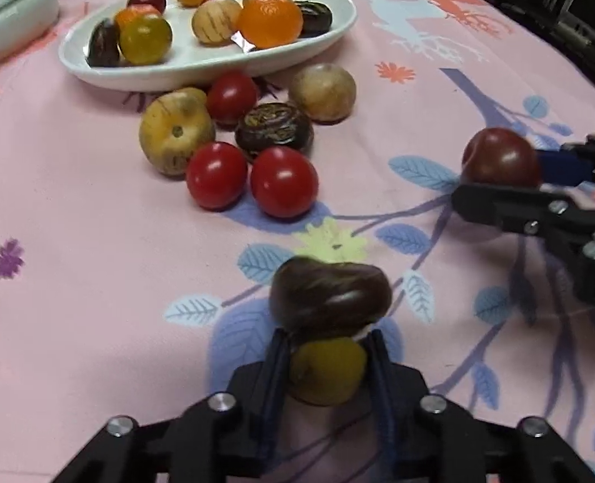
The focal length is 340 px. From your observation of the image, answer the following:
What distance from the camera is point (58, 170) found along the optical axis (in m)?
0.169

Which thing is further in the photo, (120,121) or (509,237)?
(120,121)

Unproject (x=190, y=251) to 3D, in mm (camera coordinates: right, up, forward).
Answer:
(-47, -4, 146)

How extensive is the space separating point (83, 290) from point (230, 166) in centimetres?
8.8

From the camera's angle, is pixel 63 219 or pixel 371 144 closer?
pixel 63 219

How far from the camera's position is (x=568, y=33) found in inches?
28.51

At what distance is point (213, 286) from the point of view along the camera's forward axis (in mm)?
138

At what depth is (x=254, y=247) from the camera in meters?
0.148

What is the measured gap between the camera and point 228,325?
130 millimetres

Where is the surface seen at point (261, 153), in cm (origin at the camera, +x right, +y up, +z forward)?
(-1.6, 3.9, 14.9)

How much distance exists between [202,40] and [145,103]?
0.073 m

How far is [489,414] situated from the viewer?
109mm

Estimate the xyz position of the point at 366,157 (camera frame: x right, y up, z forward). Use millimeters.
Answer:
(38, 47, 184)

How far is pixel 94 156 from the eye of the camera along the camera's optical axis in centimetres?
17.5

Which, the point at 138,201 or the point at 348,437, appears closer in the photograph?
the point at 348,437

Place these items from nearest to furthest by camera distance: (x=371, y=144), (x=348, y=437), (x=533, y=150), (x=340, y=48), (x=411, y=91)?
1. (x=348, y=437)
2. (x=533, y=150)
3. (x=371, y=144)
4. (x=411, y=91)
5. (x=340, y=48)

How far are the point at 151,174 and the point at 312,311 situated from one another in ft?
0.399

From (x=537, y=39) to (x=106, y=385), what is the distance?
0.577m

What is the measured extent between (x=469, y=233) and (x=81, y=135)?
24.2cm

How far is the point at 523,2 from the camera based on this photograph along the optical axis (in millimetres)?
799

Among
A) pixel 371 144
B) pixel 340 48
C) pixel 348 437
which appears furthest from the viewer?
pixel 340 48

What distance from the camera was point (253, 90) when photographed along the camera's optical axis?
180 mm

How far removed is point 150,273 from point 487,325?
0.151m
